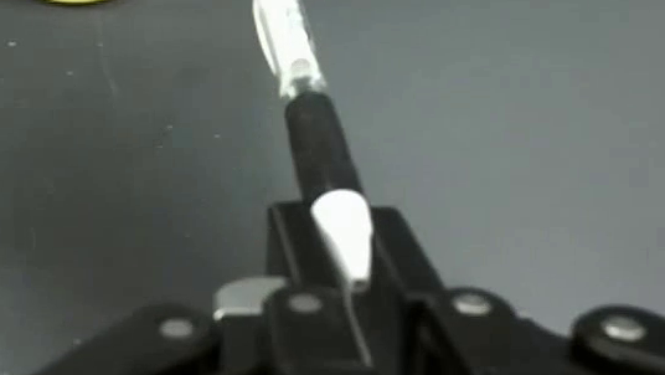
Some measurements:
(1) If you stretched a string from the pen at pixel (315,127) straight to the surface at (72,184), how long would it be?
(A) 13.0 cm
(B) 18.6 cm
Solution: B
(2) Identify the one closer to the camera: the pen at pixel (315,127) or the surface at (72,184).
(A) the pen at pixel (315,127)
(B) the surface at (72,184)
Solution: A
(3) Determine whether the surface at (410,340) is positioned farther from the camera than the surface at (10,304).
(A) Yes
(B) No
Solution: B
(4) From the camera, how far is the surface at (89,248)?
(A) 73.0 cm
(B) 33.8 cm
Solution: B
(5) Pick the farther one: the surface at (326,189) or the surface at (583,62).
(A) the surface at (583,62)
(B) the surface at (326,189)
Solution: A
